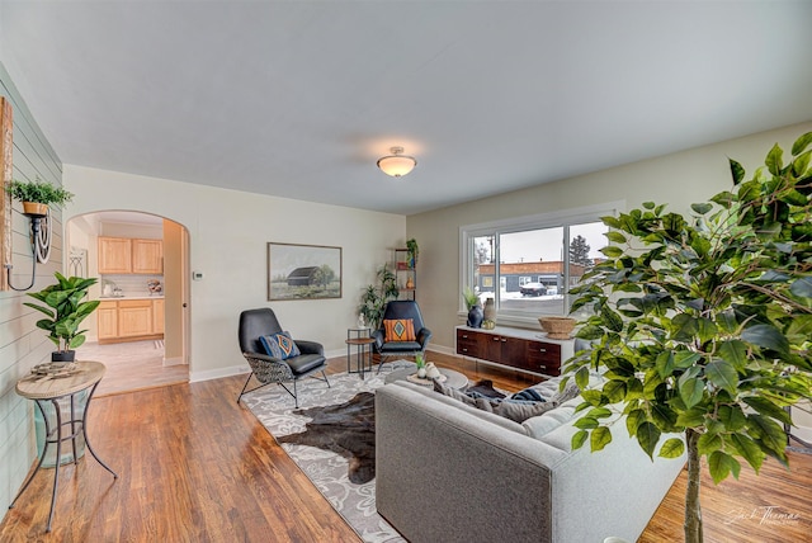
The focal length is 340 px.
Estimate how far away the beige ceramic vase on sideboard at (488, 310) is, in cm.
499.2
